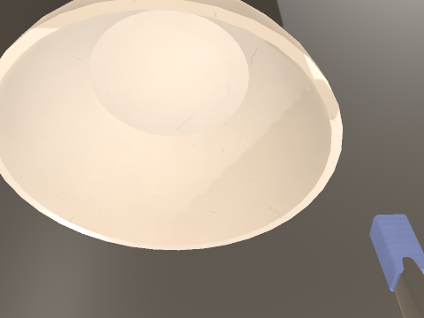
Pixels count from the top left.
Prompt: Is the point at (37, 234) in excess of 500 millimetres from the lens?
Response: no

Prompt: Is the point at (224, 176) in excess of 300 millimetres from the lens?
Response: no

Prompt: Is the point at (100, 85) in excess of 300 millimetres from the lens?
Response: no

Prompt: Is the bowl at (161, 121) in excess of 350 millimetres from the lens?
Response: no

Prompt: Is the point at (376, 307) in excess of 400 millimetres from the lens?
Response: no

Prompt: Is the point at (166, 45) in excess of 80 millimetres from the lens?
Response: yes

